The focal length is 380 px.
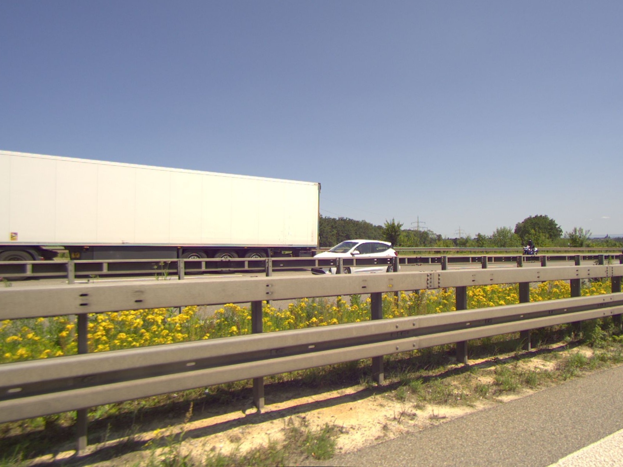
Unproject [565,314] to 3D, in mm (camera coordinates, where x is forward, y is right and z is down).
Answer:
(5176, 3446, 1058)

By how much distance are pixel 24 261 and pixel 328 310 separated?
4058 millimetres

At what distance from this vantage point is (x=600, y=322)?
6.64 metres

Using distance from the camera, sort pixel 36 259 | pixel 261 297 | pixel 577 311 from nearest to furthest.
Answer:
pixel 261 297 < pixel 36 259 < pixel 577 311

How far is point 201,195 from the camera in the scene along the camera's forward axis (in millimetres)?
15313

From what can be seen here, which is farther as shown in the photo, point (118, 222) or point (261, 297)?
point (118, 222)

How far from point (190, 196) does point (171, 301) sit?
12.9m

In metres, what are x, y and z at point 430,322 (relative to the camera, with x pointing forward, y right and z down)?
(3.87, 1.20, 0.87)

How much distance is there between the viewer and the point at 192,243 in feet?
49.8

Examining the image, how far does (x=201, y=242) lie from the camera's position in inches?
603

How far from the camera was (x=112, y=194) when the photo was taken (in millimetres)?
13724

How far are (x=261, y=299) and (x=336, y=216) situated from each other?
50.6 ft

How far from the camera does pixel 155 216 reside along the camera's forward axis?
570 inches

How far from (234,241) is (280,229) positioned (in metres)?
2.18

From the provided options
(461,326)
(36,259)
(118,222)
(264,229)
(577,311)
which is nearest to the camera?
(461,326)

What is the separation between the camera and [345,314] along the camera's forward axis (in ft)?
20.4

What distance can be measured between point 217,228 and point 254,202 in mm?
1897

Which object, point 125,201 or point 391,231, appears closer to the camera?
point 125,201

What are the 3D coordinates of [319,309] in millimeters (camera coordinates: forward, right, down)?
(6033, 126, 1156)

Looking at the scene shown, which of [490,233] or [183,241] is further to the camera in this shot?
[490,233]

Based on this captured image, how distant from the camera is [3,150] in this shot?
1228cm

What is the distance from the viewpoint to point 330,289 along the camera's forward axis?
353 cm

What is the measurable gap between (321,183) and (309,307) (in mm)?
12525
